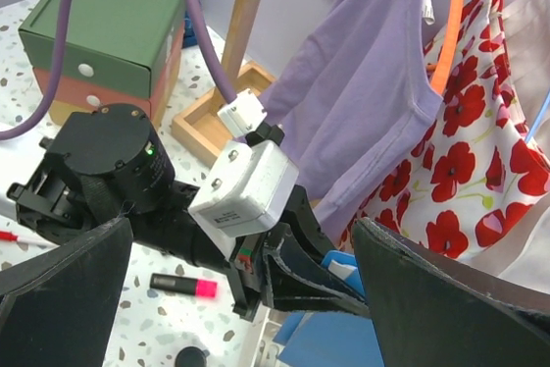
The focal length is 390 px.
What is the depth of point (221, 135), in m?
0.77
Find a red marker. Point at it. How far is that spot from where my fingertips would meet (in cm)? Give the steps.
Where the fingertips would meet: at (240, 227), depth ~ 14.9 cm
Red marker: at (200, 288), depth ~ 61.1 cm
Forward = object depth - fingertip depth = 61.1 - 14.9 = 46.2 cm
Right of the fingertips ~ -6.8 cm
Down from the fingertips ~ 15.2 cm
Straight-line distance = sqrt(forward**2 + right**2 + down**2) = sqrt(46.2**2 + (-6.8)**2 + 15.2**2) = 49.1 cm
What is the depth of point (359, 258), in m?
0.14
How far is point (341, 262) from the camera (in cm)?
26.3
